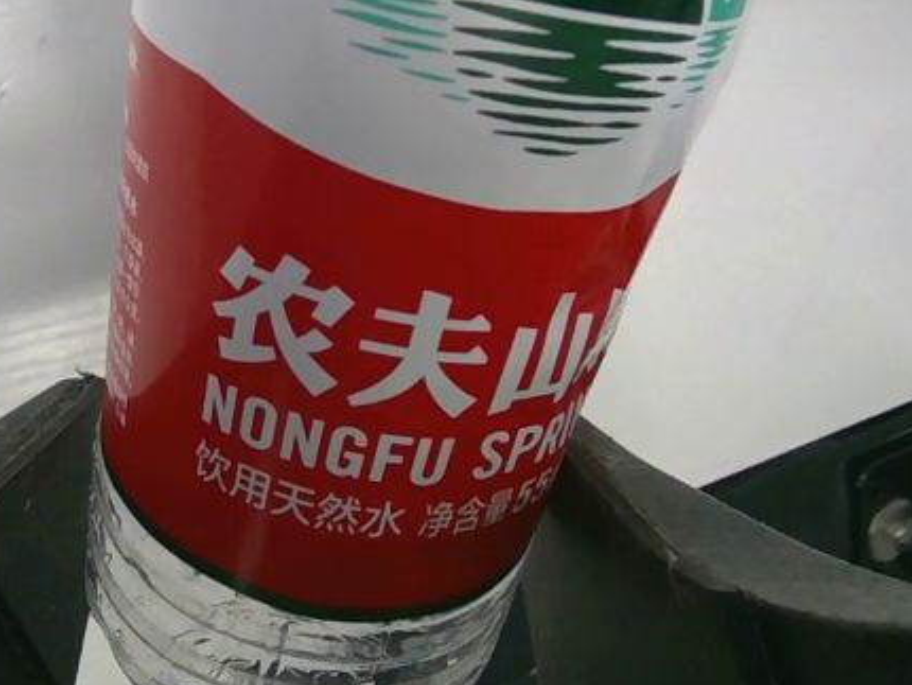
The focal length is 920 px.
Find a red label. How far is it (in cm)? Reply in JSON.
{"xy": [361, 329], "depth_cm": 8.2}
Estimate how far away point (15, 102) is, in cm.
24.1
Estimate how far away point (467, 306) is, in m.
0.08
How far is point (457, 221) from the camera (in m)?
0.08
